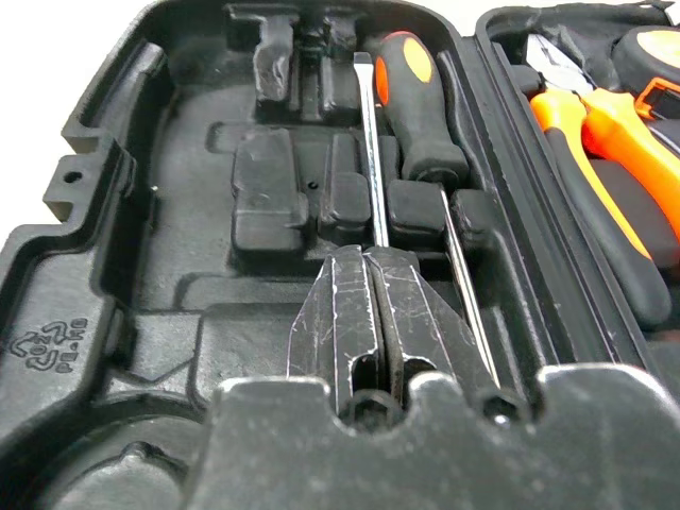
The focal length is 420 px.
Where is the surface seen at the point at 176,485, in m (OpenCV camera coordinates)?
(-0.033, 0.048, 0.086)

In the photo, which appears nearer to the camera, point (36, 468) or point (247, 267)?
point (36, 468)

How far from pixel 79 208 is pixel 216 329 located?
0.169ft

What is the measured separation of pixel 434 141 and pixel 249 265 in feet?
0.246

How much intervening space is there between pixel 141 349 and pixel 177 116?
107mm

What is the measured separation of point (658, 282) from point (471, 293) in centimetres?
5.2

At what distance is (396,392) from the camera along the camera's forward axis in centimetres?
6.2

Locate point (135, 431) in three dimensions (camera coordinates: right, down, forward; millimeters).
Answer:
(-46, 41, 95)

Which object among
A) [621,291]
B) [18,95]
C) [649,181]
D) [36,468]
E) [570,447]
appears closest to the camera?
[570,447]

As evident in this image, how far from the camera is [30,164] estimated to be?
15.6cm

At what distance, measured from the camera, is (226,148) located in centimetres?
16.5

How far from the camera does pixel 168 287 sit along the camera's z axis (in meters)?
0.128

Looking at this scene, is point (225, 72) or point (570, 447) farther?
point (225, 72)

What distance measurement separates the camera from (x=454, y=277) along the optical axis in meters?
0.128

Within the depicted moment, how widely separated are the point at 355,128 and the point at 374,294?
0.114 metres

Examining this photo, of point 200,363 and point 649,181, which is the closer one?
point 200,363

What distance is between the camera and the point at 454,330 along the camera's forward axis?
68mm

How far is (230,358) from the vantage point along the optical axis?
99 mm

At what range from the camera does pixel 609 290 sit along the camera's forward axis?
0.113 m

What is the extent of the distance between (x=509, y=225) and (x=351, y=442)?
104mm

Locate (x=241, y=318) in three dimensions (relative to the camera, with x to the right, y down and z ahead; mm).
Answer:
(-24, 17, 106)

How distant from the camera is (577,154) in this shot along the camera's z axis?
0.470 ft

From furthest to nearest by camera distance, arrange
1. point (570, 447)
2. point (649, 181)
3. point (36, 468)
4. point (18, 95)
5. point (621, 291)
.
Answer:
point (18, 95)
point (649, 181)
point (621, 291)
point (36, 468)
point (570, 447)
